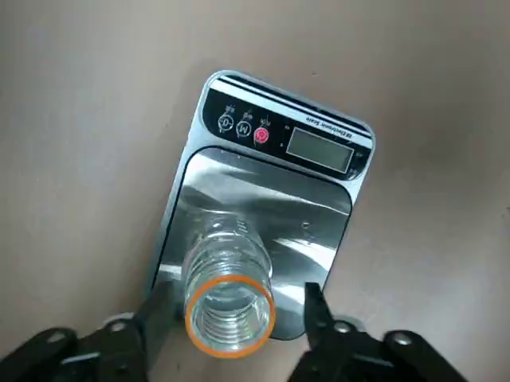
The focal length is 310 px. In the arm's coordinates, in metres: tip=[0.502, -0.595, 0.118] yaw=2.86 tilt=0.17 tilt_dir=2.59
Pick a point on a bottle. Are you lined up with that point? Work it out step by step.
Bottle: at (229, 290)
Where the gripper would land: (239, 293)
Gap right in the picture ≈ -0.004 m
Gap up in the picture ≈ 0.001 m
Picture right, in the arm's axes = (cos(yaw), sin(yaw)) = (cos(2.86), sin(2.86)) = (-0.961, 0.278)
Picture up, in the arm's axes = (-sin(yaw), cos(yaw)) = (-0.278, -0.961)
Move = gap right × picture right + gap up × picture up = -0.004 × (-0.961, 0.278) + 0.001 × (-0.278, -0.961) = (0.004, -0.002) m
New position = tip + move = (0.502, -0.595) + (0.004, -0.002) = (0.506, -0.597) m
Length of the move = √(0.004² + (-0.002)²) = 0.004 m
Lined up (within 0.02 m)? 0.004 < 0.02, so yes
